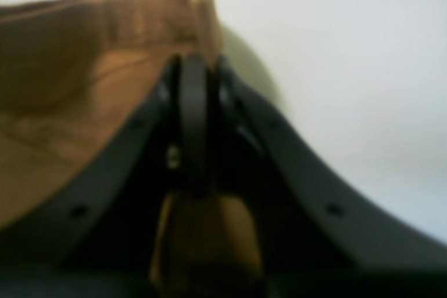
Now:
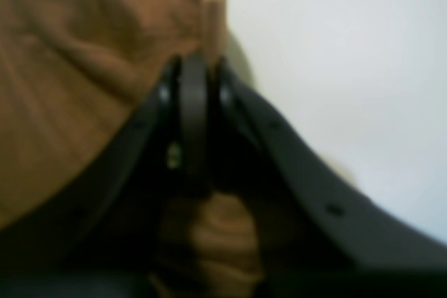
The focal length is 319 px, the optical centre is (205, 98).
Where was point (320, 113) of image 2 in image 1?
hidden
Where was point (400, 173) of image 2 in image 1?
hidden
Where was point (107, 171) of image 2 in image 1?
on the gripper
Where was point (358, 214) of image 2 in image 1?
on the gripper
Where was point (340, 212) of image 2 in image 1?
on the gripper
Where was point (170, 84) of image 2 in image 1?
on the gripper
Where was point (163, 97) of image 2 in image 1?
on the gripper
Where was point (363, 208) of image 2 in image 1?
on the gripper
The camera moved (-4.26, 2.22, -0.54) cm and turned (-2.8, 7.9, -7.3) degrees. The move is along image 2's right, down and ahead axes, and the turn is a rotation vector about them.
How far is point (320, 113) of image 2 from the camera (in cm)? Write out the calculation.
In image 1: hidden, so can't triangulate
Depth by eye ≈ 13.3 cm
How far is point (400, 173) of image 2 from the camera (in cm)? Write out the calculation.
In image 1: hidden, so can't triangulate
Depth by eye ≈ 13.6 cm
